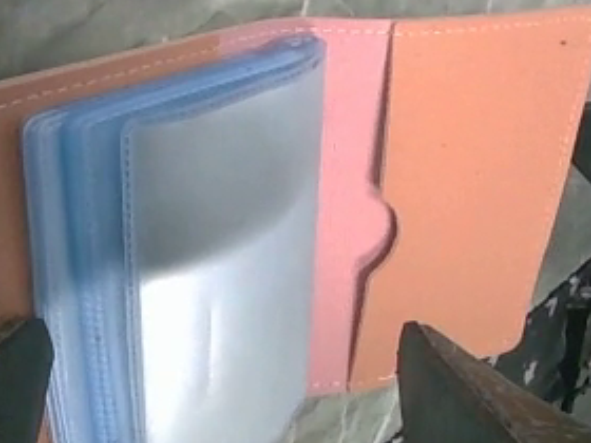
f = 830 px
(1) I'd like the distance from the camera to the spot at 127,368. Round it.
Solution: Approximately 6 in.
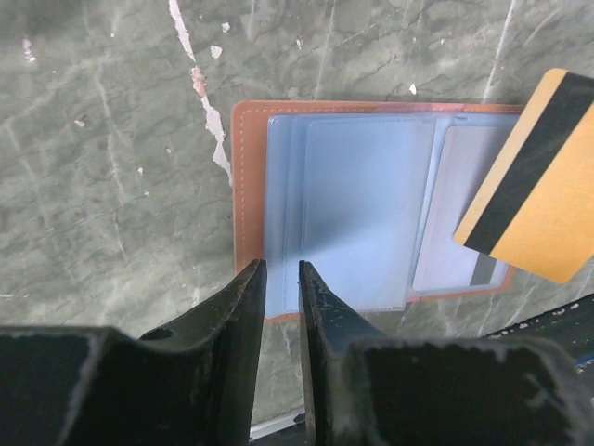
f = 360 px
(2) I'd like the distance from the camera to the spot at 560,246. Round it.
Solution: Approximately 6 in.
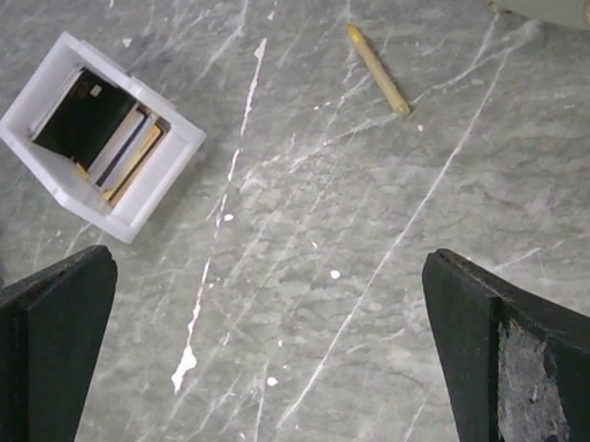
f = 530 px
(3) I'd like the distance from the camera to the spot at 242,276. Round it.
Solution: Approximately 17 in.
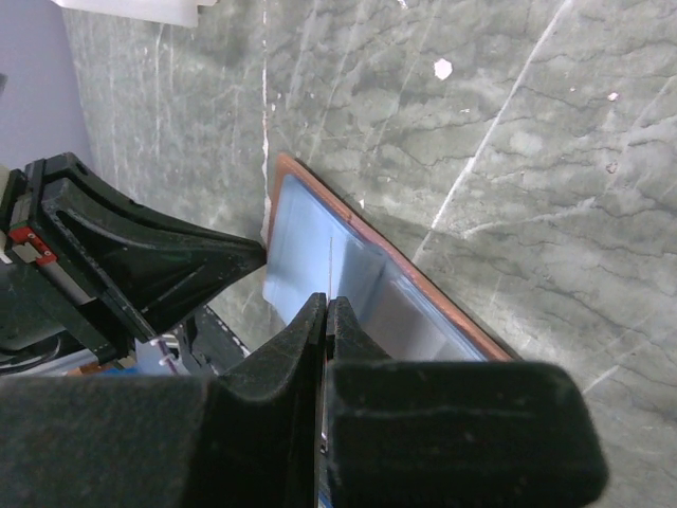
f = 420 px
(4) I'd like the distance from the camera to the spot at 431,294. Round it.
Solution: Approximately 7 in.
